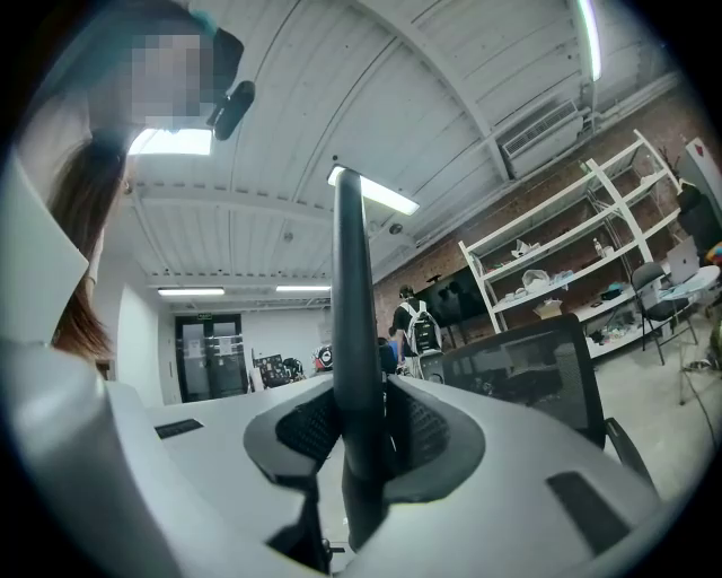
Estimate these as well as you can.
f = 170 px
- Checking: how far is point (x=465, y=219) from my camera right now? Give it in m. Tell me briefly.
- Approximately 2.63 m.
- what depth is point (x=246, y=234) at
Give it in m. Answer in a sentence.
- It's about 2.18 m away.
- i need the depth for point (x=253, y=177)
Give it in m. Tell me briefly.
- About 1.45 m.
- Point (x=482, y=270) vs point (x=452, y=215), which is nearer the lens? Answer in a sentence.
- It's point (x=482, y=270).
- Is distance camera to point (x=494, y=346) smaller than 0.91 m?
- yes
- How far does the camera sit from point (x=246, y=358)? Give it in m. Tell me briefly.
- Somewhere near 4.04 m.
